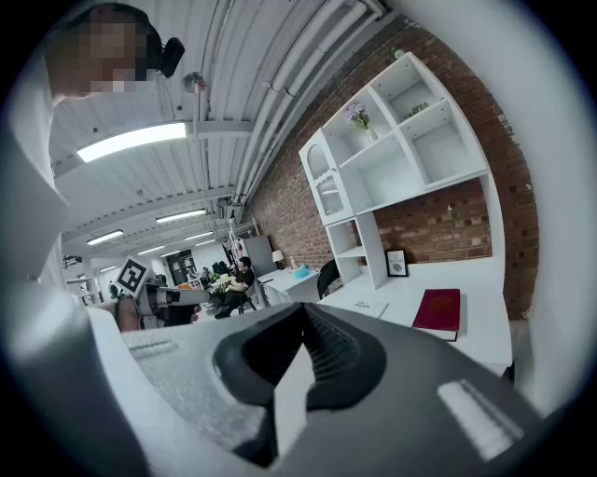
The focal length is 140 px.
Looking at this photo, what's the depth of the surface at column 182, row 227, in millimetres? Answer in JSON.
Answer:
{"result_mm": 3778}
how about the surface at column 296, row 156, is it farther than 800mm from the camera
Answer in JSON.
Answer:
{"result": true}
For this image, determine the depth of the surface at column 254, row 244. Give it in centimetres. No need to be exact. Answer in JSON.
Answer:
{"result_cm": 279}
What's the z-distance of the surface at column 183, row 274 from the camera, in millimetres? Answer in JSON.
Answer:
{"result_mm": 3843}
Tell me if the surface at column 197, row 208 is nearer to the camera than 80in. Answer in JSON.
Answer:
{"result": false}
